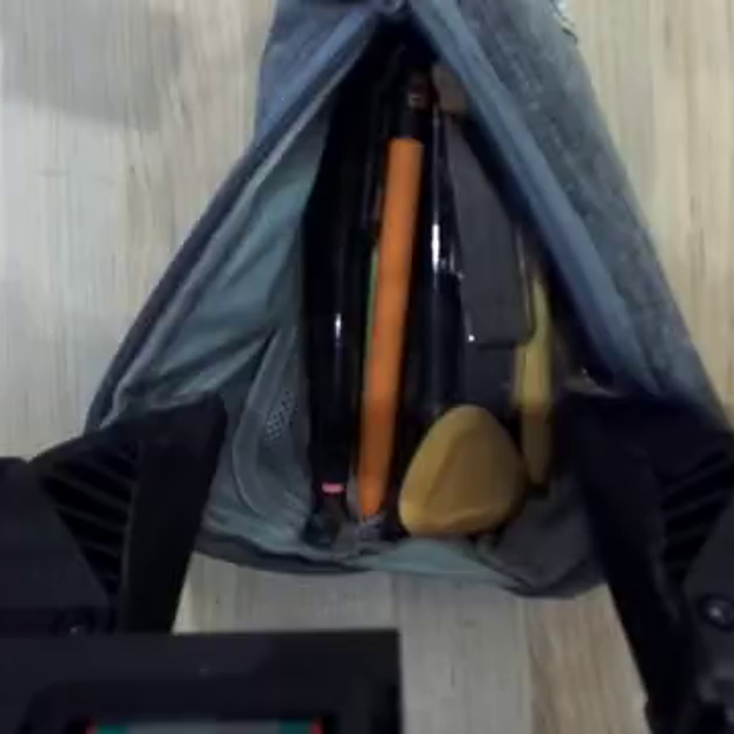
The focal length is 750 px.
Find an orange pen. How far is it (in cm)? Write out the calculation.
Pixel: (386, 306)
Opposite edges: (366, 515), (415, 73)
Size in pixels = sqrt((415 - 366)^2 + (515 - 73)^2) = 445 px
Real size ≈ 13.0 cm
Distance = focal length * real size / size in pixels = 750 * 13.0 / 445 = 21.9 cm
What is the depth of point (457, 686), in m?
0.249
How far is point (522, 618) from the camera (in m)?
0.248
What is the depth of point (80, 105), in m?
0.267
